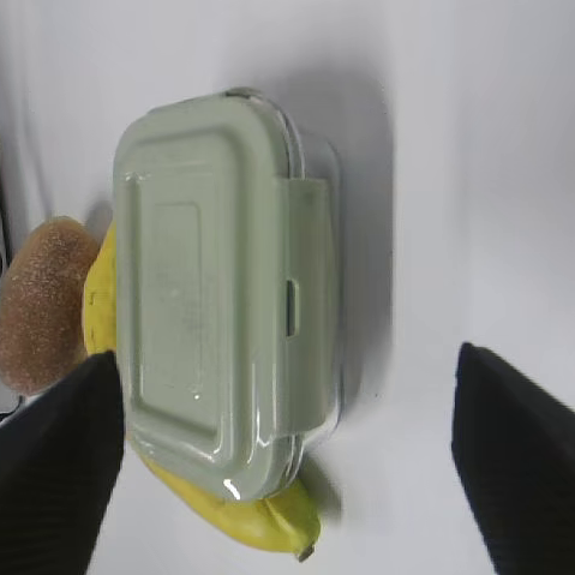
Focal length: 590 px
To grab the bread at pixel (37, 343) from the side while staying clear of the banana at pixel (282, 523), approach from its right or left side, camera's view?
left
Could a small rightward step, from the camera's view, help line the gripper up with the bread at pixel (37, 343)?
no
